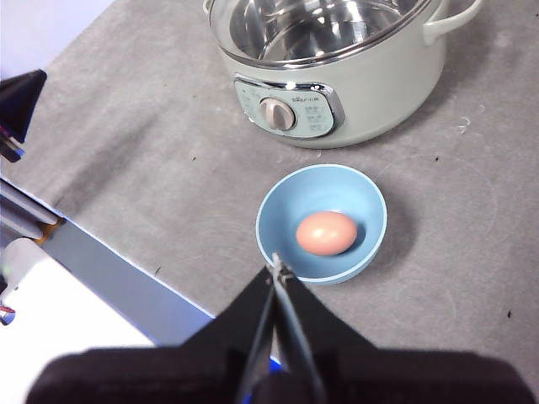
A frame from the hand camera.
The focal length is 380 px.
To grasp the brown egg seen at x=325, y=233, the gripper must open about 2.3 inches.
The distance between the lens and the brown egg seen at x=325, y=233 is 13.7 inches.
